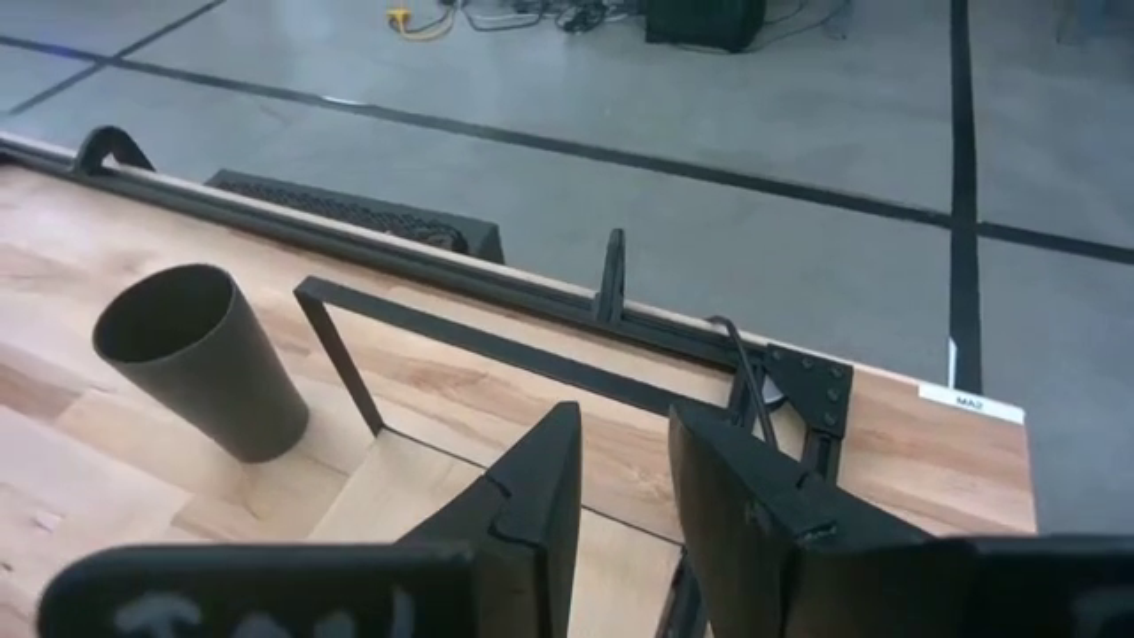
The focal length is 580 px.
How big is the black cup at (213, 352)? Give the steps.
Real size ~ 13.8 cm
Edges: (126, 288), (305, 419)
Size in the image = sqrt((305 - 126)**2 + (419 - 288)**2) = 222 px
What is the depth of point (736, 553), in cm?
7.3
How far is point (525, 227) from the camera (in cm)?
185.2
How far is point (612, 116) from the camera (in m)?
2.255
